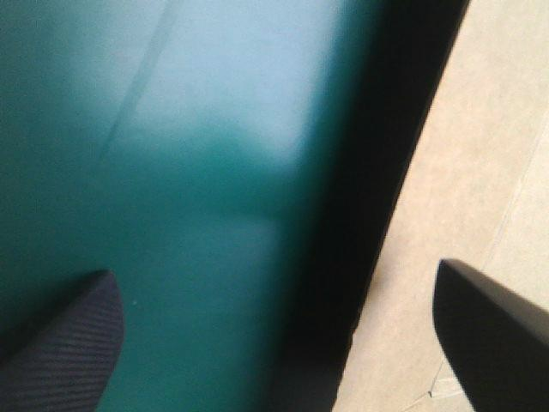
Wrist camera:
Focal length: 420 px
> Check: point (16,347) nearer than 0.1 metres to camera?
Yes.
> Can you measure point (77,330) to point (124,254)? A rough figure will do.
Close to 0.03 metres.
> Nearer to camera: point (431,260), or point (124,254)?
Point (124,254), I think.
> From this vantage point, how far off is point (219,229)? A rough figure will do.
About 0.14 metres.
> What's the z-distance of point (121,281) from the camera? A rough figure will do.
The camera is 0.13 metres from point (121,281).
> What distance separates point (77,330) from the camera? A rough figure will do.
Point (77,330) sits about 0.10 metres away.
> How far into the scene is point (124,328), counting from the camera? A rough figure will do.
About 0.12 metres.
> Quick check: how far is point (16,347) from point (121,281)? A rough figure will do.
My estimate is 0.05 metres.
